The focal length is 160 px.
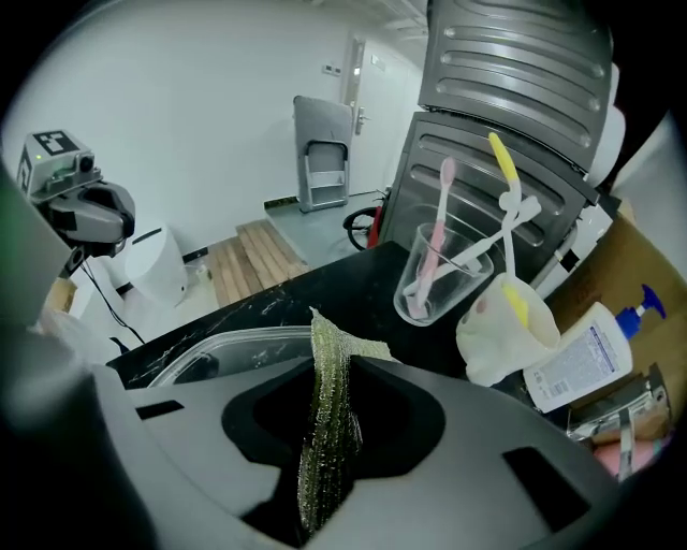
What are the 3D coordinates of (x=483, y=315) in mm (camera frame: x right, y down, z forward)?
(147, 42, 133)

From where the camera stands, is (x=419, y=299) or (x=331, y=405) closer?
(x=331, y=405)

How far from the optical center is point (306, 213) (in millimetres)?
1653

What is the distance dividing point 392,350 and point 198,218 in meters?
1.836

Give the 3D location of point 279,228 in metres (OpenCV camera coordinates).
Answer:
(-0.586, -0.440, 1.447)

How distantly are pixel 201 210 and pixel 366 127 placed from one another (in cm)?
202.2

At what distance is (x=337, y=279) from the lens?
0.219 meters

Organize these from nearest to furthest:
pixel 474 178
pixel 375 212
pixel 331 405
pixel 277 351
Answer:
1. pixel 331 405
2. pixel 277 351
3. pixel 474 178
4. pixel 375 212

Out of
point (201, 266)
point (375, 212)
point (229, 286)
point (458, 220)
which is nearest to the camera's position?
point (458, 220)

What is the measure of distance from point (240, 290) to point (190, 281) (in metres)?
0.594

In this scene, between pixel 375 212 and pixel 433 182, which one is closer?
pixel 433 182

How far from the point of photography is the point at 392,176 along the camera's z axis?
2.349 metres

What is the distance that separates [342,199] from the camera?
5.966ft

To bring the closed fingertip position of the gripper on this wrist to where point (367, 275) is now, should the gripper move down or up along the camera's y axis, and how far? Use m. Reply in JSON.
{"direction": "up", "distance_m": 0.052}

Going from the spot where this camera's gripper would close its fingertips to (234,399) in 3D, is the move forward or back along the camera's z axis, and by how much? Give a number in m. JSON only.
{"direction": "back", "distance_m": 0.063}

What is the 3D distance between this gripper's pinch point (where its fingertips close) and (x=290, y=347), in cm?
5.7

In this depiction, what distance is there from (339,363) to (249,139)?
1743 mm

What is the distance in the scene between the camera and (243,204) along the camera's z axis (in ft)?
4.580

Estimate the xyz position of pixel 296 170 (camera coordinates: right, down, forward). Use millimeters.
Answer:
(-425, -991, 1354)

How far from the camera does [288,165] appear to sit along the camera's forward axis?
4.637ft

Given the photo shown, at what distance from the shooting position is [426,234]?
0.537ft

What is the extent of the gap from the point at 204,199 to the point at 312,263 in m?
1.187

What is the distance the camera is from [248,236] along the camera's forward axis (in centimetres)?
141.4

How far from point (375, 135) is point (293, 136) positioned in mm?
1102

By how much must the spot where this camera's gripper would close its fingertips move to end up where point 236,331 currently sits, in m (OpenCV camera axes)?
(-0.093, 0.001, 0.028)

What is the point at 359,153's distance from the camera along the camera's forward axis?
1744 mm

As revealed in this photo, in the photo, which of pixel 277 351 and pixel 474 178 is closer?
pixel 277 351
